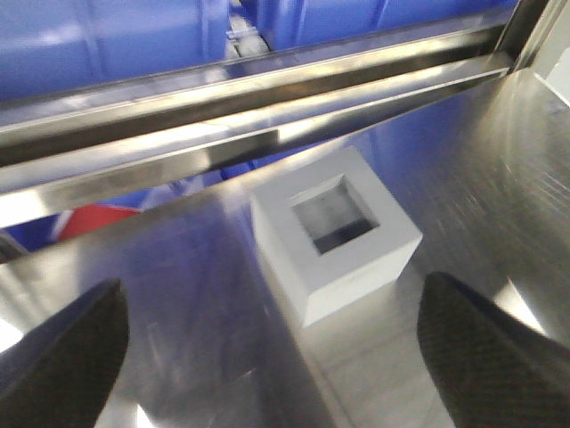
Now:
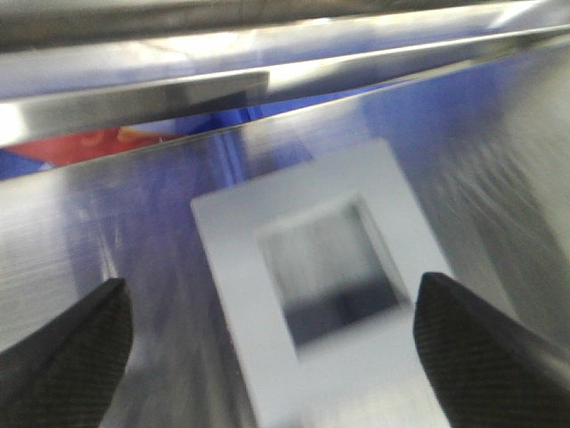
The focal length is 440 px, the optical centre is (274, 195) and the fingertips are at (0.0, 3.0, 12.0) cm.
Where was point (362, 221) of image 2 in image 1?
[348, 192]
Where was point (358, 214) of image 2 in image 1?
[346, 189]
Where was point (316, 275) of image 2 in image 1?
[326, 224]
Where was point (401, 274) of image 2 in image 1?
[372, 211]
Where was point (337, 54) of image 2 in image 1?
[324, 112]
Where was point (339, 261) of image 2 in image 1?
[338, 216]
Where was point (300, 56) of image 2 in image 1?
[298, 117]
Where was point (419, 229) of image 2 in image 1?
[380, 187]
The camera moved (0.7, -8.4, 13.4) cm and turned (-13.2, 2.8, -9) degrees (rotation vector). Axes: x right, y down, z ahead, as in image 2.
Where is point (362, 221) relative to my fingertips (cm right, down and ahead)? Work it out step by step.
In image 1: (348, 192)
Lens distortion: small
Corrected for the turn = (348, 192) rotated by (13.2, -2.8, 9) degrees = (335, 100)
Shift in y = 100 − 221 = -121 px
Pixels from centre = 100 − 195 = -95 px
Depth = (focal length × move down − pixels from centre × move ahead) ÷ shift = (440 × (-8.4) − (-95) × 13.4) ÷ (-121) = (-3696 − (-1273)) ÷ (-121) = -2423 ÷ (-121) = 20.0 cm
Right of the camera = (x − centre x) × depth ÷ focal length = (362 − 274) × 20.0 ÷ 440 = 4.0 cm
Down from the camera = (y − centre y) × depth ÷ focal length = (221 − 195) × 20.0 ÷ 440 = 1.2 cm
Offset = (right, down, depth) − fingertips = (4.0, 1.2, 20.0) − (0.0, 3.0, 12.0) = (4.0, -1.8, 8.0) cm
If I closed now, would that point be between the fingertips? no
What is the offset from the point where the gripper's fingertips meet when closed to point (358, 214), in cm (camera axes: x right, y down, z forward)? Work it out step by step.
In image 1: (346, 189)
Lens distortion: small
Corrected for the turn = (346, 189) rotated by (13.2, -2.8, 9) degrees = (334, 96)
Shift in y = 96 − 214 = -118 px
Pixels from centre = 96 − 195 = -99 px
Depth = (focal length × move down − pixels from centre × move ahead) ÷ shift = (440 × (-8.4) − (-99) × 13.4) ÷ (-118) = (-3696 − (-1326.6)) ÷ (-118) = -2369.4 ÷ (-118) = 20.1 cm
Right of the camera = (x − centre x) × depth ÷ focal length = (358 − 274) × 20.1 ÷ 440 = 3.8 cm
Down from the camera = (y − centre y) × depth ÷ focal length = (214 − 195) × 20.1 ÷ 440 = 0.9 cm
Offset = (right, down, depth) − fingertips = (3.8, 0.9, 20.1) − (0.0, 3.0, 12.0) = (3.8, -2.1, 8.1) cm
If I closed now, would that point be between the fingertips? no
